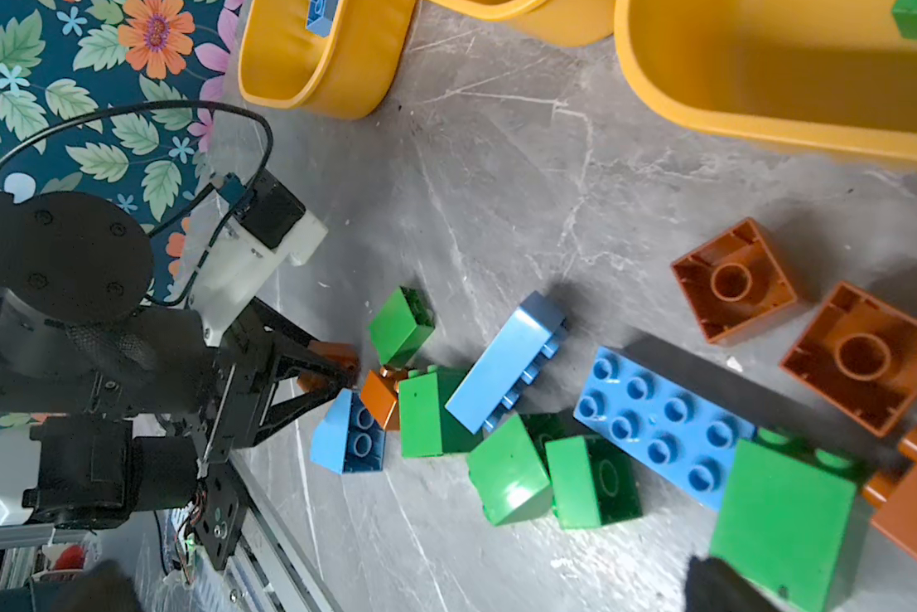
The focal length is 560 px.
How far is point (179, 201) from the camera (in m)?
0.790
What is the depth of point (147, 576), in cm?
61.2
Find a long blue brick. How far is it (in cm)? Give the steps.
Position in the image: (660, 421)
Endpoints: (641, 462), (681, 386)
Span in pixels = √((681 - 641)² + (462 - 386)²) = 86 px
Actual span ≈ 3.0 cm
Depth = focal length · actual span / span in pixels = 560 · 3.0 / 86 = 19.5 cm
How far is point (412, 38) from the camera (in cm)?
40.4
